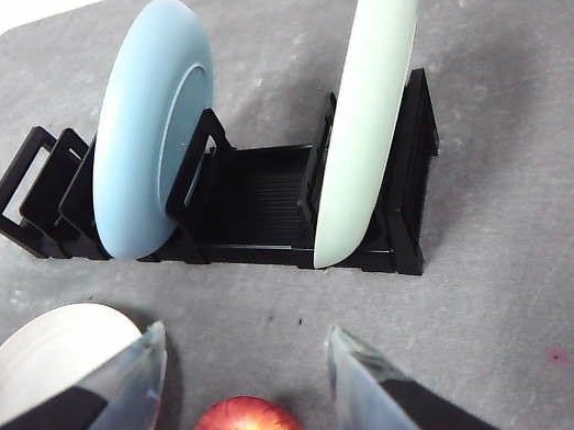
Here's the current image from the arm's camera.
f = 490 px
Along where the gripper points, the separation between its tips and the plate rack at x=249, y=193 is 323 millimeters.
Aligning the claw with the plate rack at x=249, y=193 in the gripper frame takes 3 millimeters to the right and 47 millimeters down.
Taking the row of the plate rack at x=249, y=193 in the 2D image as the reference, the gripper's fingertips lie below it.
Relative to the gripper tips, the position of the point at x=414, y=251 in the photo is higher.
